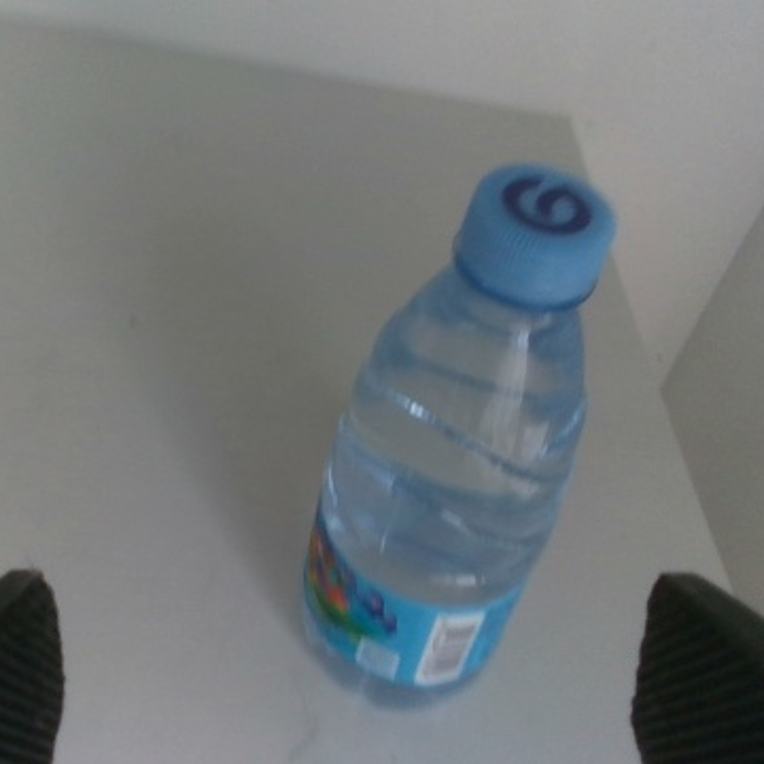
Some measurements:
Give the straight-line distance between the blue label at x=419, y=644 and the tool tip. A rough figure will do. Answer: 6 inches
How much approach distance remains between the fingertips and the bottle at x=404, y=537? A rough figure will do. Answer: 5 inches
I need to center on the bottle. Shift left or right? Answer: right
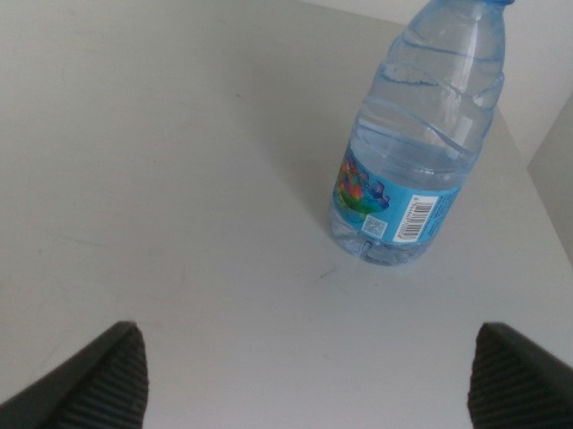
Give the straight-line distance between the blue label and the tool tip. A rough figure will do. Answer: 7 inches
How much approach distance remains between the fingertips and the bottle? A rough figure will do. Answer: 6 inches
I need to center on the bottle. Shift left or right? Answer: right
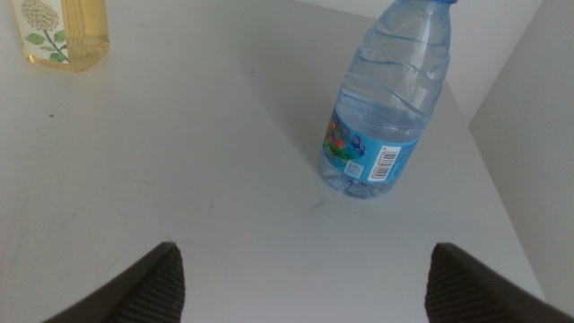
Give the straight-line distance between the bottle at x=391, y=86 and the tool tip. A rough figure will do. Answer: 7 inches
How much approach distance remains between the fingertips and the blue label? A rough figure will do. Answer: 6 inches
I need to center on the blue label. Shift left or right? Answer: right
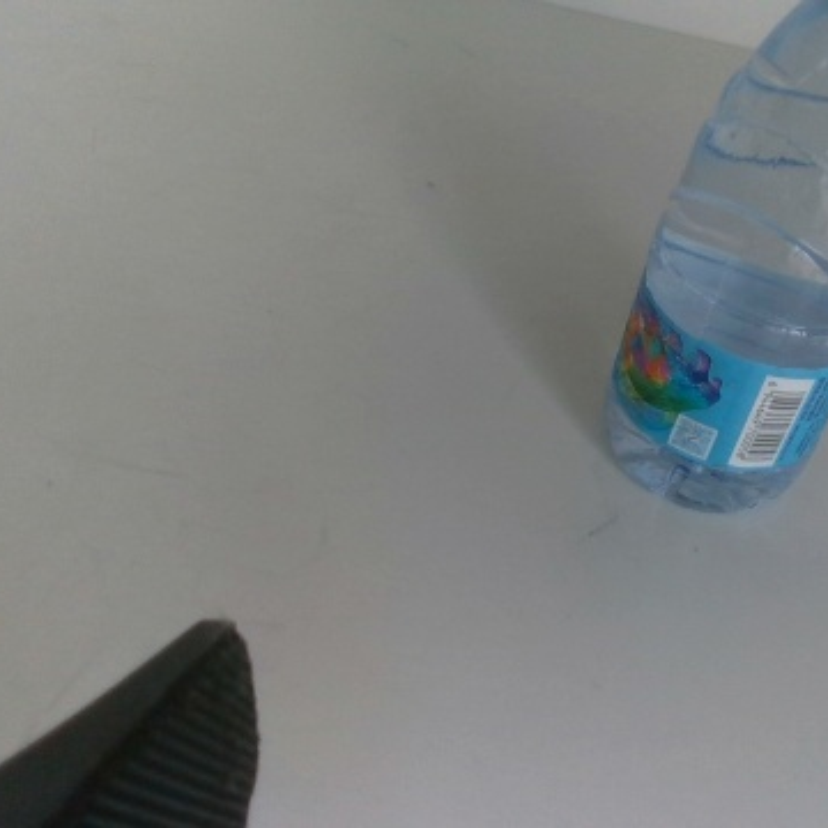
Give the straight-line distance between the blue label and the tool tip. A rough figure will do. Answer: 7 inches
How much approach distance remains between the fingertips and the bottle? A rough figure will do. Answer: 6 inches
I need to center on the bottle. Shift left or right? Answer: right
